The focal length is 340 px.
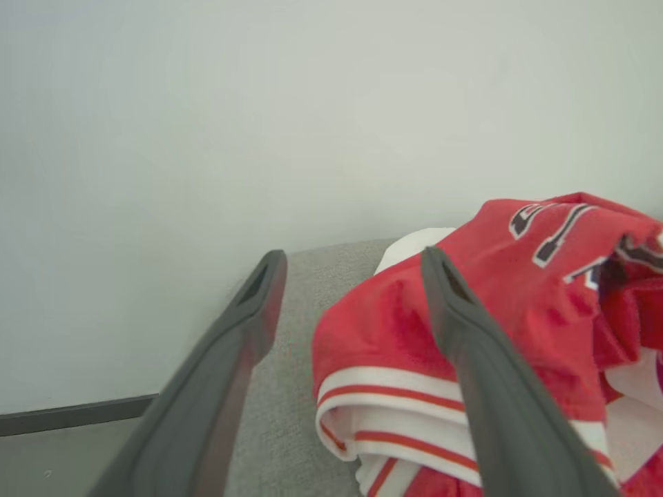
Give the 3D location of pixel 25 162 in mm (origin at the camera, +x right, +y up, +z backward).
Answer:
(-251, 71, -274)

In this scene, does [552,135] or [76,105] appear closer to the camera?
[76,105]

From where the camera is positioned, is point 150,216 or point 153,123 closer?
point 153,123

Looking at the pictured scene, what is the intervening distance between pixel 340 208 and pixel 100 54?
0.774 ft

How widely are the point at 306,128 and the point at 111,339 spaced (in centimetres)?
37.6

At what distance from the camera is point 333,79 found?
28.3 cm

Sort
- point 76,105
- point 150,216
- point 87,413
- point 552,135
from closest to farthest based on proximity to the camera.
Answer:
1. point 76,105
2. point 150,216
3. point 552,135
4. point 87,413

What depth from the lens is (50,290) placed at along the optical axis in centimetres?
36.9

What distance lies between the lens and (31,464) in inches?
16.06

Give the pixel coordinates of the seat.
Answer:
(287, 387)

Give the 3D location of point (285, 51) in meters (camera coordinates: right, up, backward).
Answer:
(-0.036, 0.155, -0.265)

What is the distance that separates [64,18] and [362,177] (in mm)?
258

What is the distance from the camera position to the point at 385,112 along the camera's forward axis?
0.302 meters

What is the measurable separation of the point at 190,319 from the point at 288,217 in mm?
202

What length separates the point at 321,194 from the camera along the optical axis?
344 millimetres

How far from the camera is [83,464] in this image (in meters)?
0.412

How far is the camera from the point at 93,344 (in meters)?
0.440

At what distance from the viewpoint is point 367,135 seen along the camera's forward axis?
30.9 centimetres
